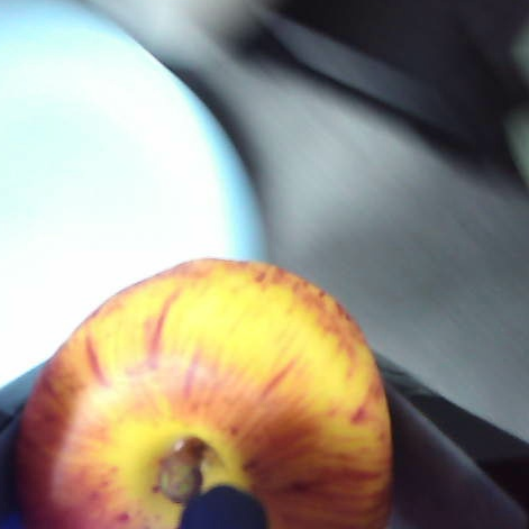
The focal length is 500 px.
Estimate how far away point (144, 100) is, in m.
0.224
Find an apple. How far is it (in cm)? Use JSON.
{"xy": [207, 399], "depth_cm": 7.9}
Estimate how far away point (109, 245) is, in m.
0.226
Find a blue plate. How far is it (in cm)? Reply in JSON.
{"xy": [17, 204], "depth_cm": 23.4}
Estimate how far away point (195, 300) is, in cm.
8.5
